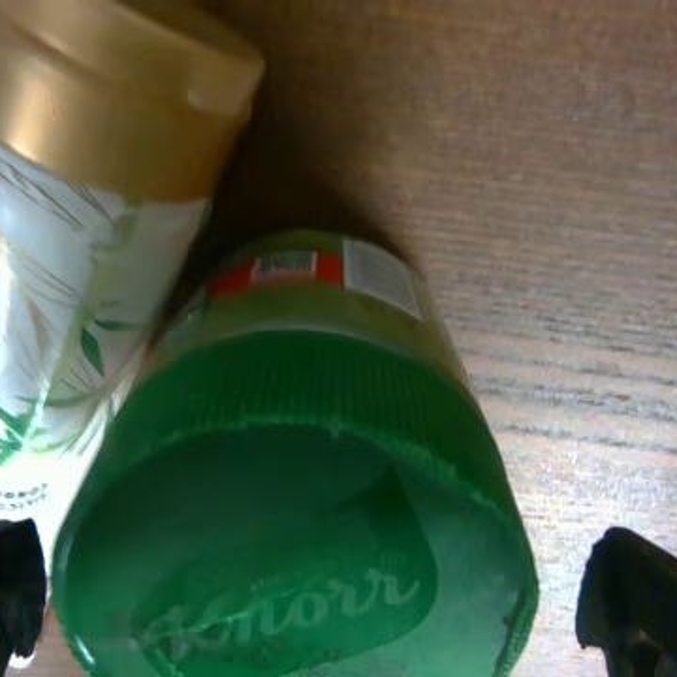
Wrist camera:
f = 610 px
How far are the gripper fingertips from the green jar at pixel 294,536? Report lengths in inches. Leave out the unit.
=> 0.8
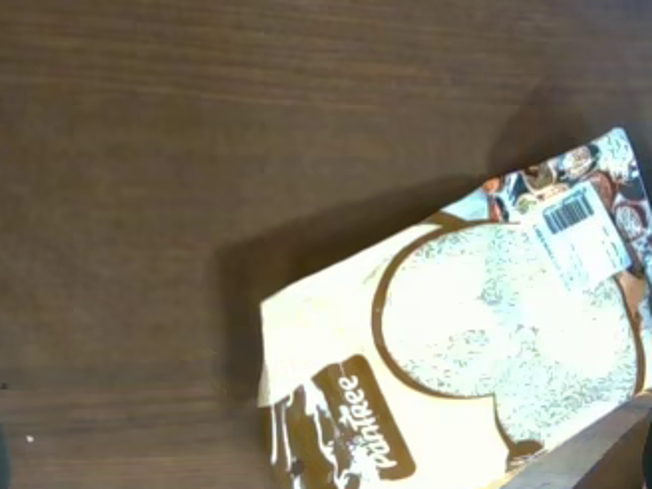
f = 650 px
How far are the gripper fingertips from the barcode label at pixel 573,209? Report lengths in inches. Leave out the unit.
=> 10.6
